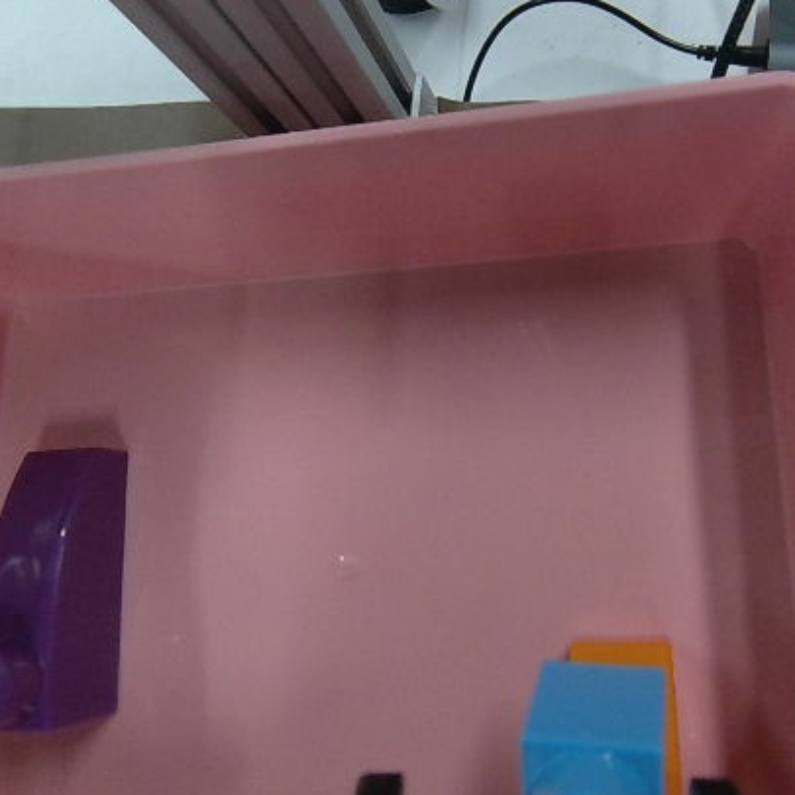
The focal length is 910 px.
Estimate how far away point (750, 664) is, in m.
0.292
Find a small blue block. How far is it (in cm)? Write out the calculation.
Position in the image: (597, 715)
Edges: (525, 730), (664, 733)
Apparent span = √((664 - 525)² + (733 - 730)²) = 139 px
Actual span ≈ 3.1 cm
Distance from the camera = focal length · actual span / apparent span = 910 · 3.1 / 139 = 20.3 cm
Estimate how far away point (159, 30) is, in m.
0.270
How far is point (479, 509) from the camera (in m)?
0.321
